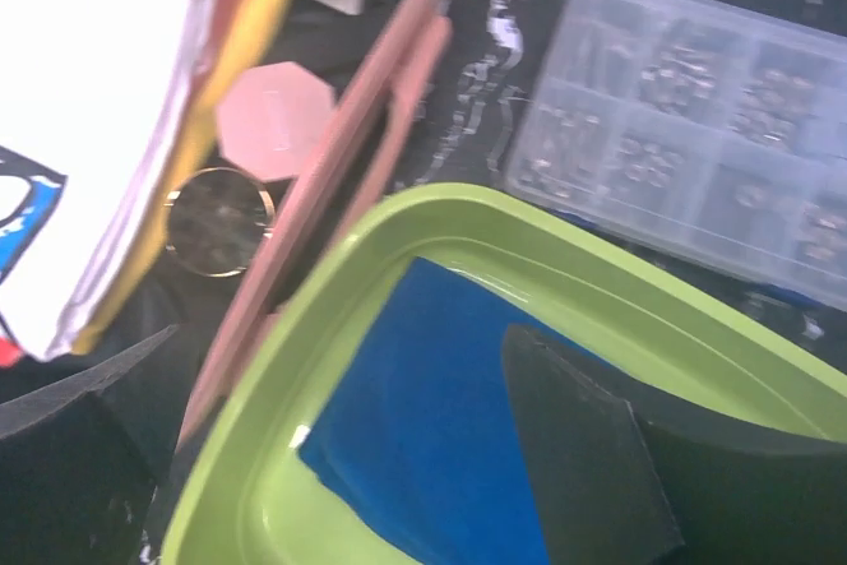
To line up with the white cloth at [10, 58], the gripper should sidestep left.
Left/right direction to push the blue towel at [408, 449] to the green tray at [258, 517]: left.
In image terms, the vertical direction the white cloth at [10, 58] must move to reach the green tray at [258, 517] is down.
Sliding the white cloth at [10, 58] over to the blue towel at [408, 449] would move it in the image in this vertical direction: down.
